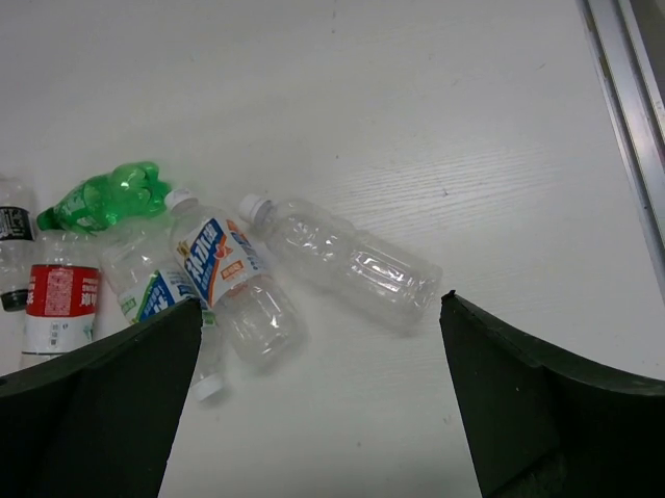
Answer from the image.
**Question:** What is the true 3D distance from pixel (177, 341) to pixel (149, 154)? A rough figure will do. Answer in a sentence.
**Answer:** The Euclidean distance from pixel (177, 341) to pixel (149, 154) measures 0.42 metres.

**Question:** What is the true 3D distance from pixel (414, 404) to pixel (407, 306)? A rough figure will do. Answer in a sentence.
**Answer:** The Euclidean distance from pixel (414, 404) to pixel (407, 306) measures 0.10 metres.

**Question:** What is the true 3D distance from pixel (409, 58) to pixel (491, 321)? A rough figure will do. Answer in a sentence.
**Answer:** The Euclidean distance from pixel (409, 58) to pixel (491, 321) measures 0.42 metres.

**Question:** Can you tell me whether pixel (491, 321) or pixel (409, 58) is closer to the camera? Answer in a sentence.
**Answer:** Of pixel (491, 321) and pixel (409, 58), the camera is closer to pixel (491, 321).

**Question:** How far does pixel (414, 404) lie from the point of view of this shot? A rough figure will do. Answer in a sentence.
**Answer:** Pixel (414, 404) lies at roughly 0.40 metres from the camera.

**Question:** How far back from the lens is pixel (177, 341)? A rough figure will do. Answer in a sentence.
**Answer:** Pixel (177, 341) has a depth from the camera of 0.13 metres.

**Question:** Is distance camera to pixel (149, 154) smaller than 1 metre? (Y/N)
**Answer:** Y

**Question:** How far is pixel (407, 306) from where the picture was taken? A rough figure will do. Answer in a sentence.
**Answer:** Pixel (407, 306) lies at roughly 0.42 metres from the camera.

